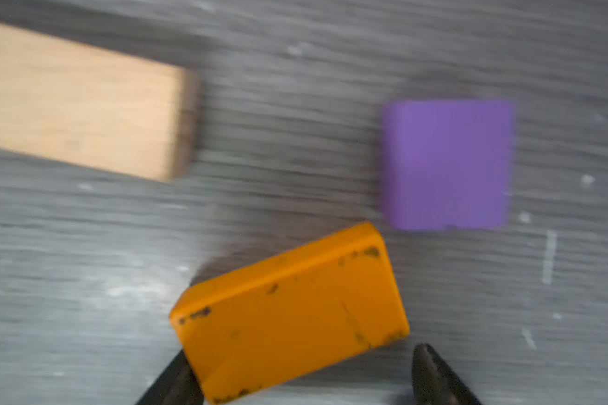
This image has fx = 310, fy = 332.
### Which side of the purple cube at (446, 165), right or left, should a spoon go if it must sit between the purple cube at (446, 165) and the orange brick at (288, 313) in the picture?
left

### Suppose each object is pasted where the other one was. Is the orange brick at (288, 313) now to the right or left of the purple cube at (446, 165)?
right

